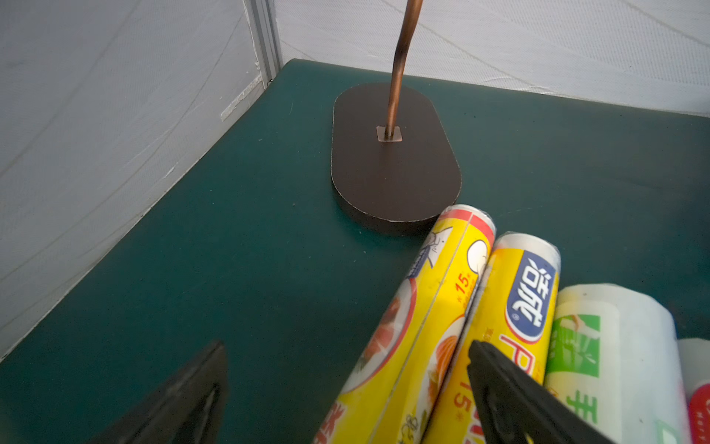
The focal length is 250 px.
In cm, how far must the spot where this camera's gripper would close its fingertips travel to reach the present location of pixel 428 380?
4.6

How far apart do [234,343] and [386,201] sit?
143mm

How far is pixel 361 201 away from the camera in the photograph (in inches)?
8.12

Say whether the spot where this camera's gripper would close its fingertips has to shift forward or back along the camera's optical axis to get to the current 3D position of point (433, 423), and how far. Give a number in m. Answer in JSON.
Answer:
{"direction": "forward", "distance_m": 0.019}

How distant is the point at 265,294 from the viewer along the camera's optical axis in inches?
6.97

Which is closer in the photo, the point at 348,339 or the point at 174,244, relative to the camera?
the point at 348,339

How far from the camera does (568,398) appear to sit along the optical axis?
4.34 inches

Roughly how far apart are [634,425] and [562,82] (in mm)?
398

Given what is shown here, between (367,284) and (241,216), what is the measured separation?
12.4 cm

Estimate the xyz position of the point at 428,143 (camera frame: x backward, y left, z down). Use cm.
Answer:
(-25.2, -7.9, -6.8)

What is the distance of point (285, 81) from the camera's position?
0.38 m

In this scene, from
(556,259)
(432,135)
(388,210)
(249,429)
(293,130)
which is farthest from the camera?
(293,130)

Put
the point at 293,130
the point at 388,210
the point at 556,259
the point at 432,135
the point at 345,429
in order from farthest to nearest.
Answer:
the point at 293,130 > the point at 432,135 > the point at 388,210 > the point at 556,259 > the point at 345,429

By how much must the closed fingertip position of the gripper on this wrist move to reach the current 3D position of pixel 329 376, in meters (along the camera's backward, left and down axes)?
(-0.051, 0.013, 0.039)

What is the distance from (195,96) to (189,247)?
0.21m

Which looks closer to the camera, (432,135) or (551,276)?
(551,276)

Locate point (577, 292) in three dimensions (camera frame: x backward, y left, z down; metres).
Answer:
(-0.140, -0.128, 0.041)

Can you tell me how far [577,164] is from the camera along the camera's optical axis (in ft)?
0.87

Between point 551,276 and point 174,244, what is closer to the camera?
point 551,276

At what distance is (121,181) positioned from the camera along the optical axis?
0.25m

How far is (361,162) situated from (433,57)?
0.806ft

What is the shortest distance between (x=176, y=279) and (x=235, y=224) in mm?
56

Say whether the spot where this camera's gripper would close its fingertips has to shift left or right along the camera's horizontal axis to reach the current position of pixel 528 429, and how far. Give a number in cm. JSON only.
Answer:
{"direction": "right", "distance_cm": 5.0}

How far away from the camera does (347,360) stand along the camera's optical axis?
0.15 metres

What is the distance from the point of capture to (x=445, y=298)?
0.441 feet

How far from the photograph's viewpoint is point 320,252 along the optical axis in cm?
19.8

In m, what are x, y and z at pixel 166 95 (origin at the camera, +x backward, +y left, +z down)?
(-0.277, 0.204, -0.124)
